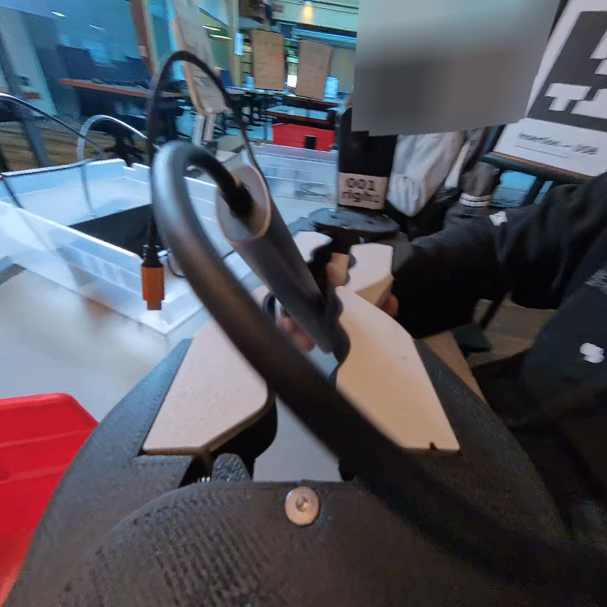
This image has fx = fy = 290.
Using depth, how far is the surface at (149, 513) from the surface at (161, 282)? 157 mm
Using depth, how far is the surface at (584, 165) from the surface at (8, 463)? 847 mm
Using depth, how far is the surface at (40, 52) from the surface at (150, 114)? 6780 mm
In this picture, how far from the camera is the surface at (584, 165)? 535 mm
